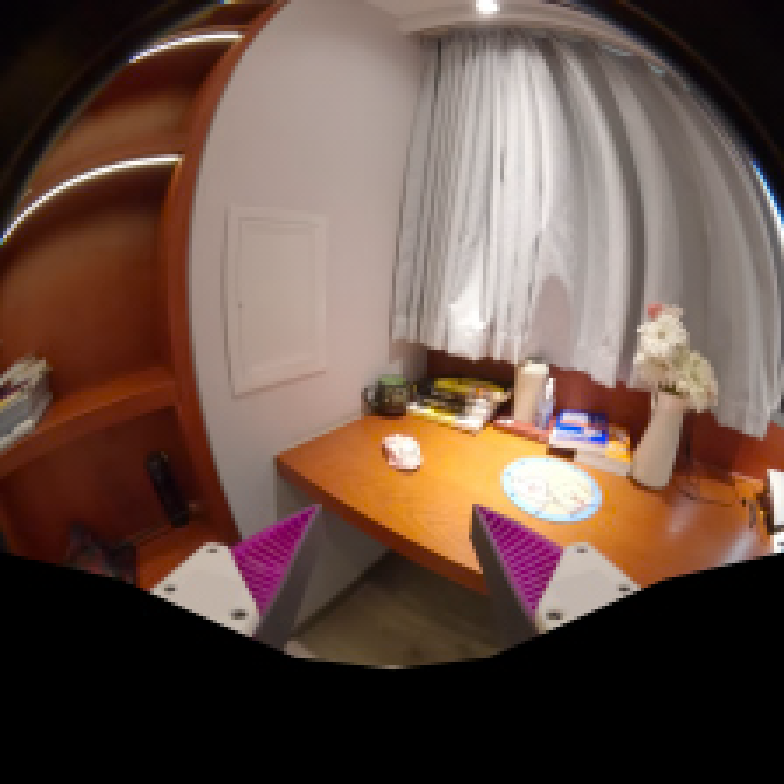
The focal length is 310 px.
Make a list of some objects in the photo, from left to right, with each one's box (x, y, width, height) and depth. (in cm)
dark green mug: [364, 374, 49, 42], 80.4 cm
crumpled pink white cloth: [382, 434, 42, 35], 59.8 cm
book stack: [406, 378, 105, 56], 78.5 cm
round blue white placemat: [500, 458, 102, 67], 50.5 cm
white bottle: [511, 360, 39, 64], 70.7 cm
white bottle: [536, 378, 20, 52], 69.3 cm
book stack: [550, 410, 59, 45], 65.6 cm
book stack: [574, 424, 60, 52], 54.7 cm

